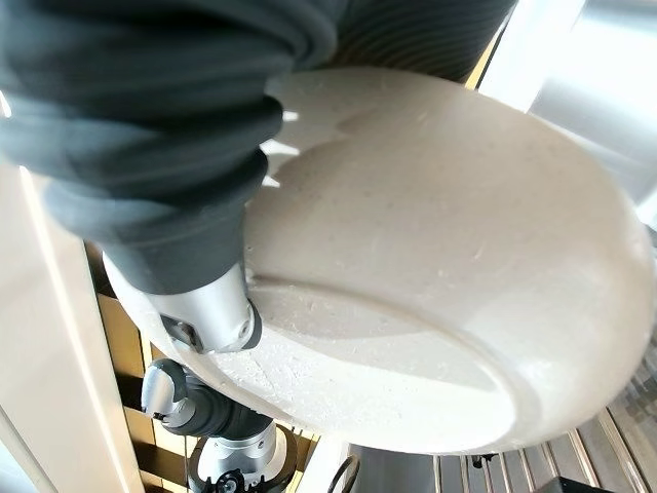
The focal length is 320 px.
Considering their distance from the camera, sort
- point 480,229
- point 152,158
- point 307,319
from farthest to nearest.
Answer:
point 307,319 > point 480,229 > point 152,158

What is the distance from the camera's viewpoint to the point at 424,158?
0.305 feet

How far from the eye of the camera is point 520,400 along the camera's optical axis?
0.150m

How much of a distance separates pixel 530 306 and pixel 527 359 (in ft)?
0.103

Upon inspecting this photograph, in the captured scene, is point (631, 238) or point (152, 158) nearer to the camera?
point (152, 158)

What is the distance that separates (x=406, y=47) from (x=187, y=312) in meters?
0.105

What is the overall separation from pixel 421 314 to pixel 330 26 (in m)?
0.102

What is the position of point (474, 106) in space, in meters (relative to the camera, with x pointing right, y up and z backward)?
(0.046, 0.044, -0.091)

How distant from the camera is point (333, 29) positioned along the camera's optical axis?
0.206ft

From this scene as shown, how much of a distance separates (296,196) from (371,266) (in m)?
0.040

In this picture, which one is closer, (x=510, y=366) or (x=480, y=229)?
(x=480, y=229)

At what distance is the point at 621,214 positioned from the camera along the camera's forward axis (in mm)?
94

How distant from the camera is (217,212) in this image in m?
0.078

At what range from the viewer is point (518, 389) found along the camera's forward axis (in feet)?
0.473

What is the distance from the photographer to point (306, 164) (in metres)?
0.105

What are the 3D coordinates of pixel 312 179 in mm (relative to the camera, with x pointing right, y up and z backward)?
(0, 32, -123)

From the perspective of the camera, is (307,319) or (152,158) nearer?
(152,158)

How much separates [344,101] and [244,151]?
0.040m

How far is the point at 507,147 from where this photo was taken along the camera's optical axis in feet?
0.300

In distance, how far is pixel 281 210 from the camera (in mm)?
131

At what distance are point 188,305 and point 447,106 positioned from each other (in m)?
0.096

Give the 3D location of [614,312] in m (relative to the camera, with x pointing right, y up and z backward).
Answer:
(0.116, -0.019, -0.125)

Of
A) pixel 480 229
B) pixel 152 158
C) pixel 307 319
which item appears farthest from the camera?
pixel 307 319
